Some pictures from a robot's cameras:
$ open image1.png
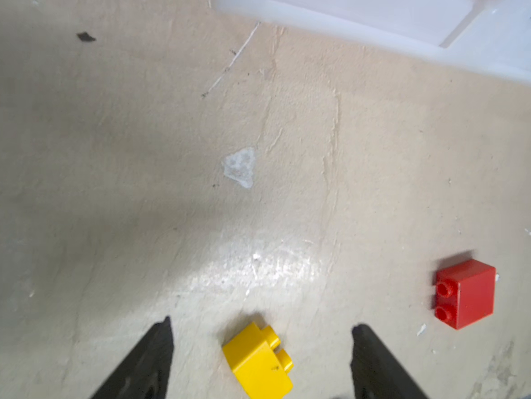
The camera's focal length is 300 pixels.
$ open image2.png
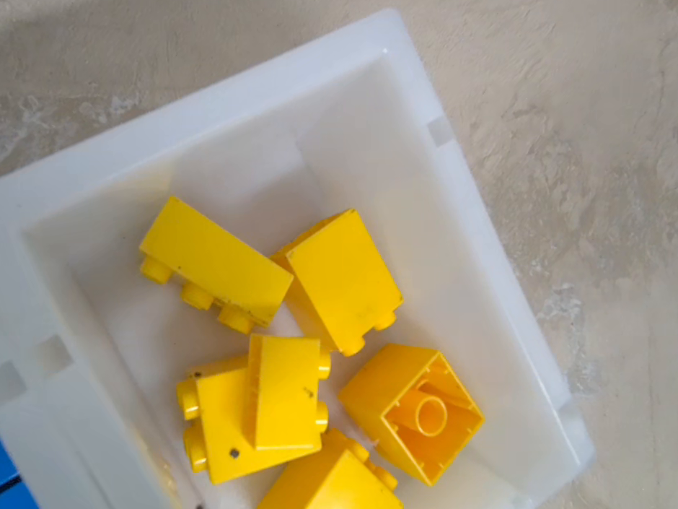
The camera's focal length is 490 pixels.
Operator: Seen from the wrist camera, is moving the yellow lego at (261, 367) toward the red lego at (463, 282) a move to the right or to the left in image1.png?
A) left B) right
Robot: B
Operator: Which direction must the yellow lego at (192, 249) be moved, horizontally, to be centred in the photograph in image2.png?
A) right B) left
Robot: A
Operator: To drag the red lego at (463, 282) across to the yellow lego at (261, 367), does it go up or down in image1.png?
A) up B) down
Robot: B
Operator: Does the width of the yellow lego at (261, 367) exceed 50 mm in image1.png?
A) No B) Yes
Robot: A
